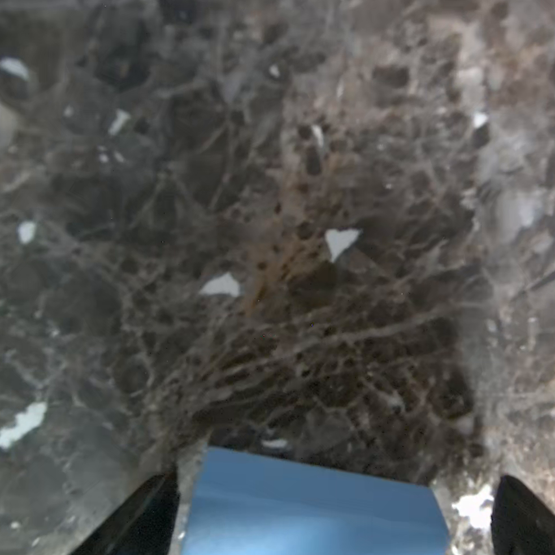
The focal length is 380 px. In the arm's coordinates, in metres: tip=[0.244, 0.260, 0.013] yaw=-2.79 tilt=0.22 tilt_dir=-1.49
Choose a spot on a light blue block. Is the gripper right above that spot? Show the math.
Light blue block: at (310, 525)
Where the gripper would land: (334, 483)
Error right in the image ≈ -0.006 m
Error up in the image ≈ 0.004 m
Image right, in the arm's axes = (cos(yaw), sin(yaw)) = (cos(-2.79), sin(-2.79)) = (-0.939, -0.344)
Image up, in the arm's axes = (-sin(yaw), cos(yaw)) = (0.344, -0.939)
Move = error right · image right + error up · image up = -0.006 · (-0.939, -0.344) + 0.004 · (0.344, -0.939) = (0.007, -0.002) m
Goal = tip + move = (0.244, 0.260) + (0.007, -0.002) = (0.251, 0.258) m
Distance to move = √(0.007² + (-0.002)²) = 0.007 m
Lined up (within 0.02 m)? 0.007 < 0.02, so yes
